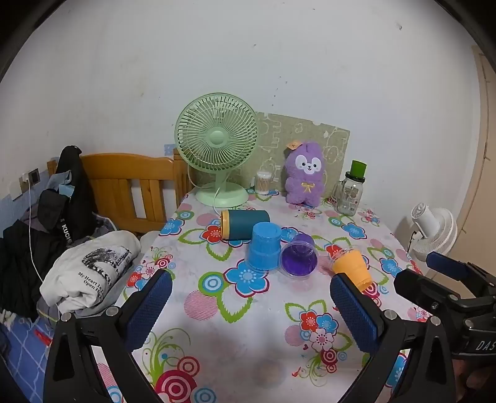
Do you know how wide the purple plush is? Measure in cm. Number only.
12.6

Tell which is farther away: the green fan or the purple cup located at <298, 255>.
green fan

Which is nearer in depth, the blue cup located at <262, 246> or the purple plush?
blue cup

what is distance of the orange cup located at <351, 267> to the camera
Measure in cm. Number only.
30.8

